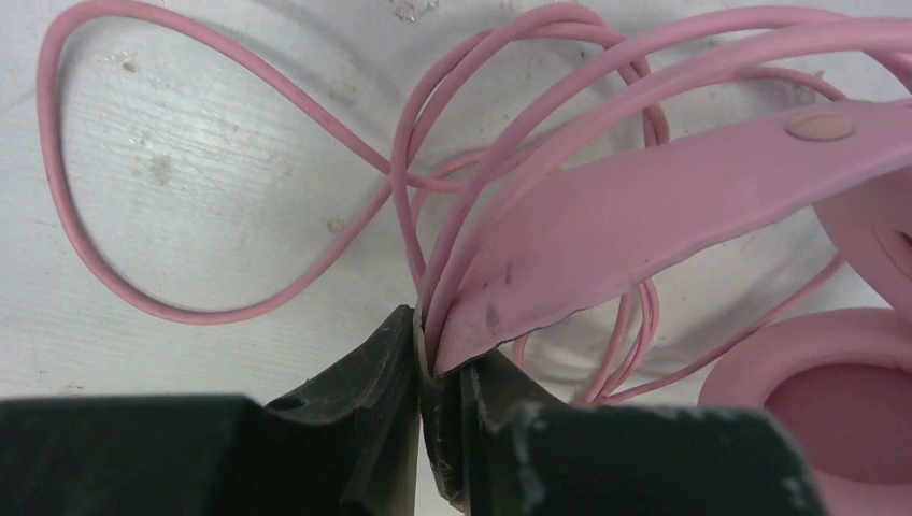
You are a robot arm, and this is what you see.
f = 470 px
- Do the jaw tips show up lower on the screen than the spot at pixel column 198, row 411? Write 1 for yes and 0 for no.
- 0
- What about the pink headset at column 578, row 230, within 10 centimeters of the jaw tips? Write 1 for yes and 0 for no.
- 1
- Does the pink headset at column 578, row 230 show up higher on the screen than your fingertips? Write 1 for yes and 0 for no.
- 1
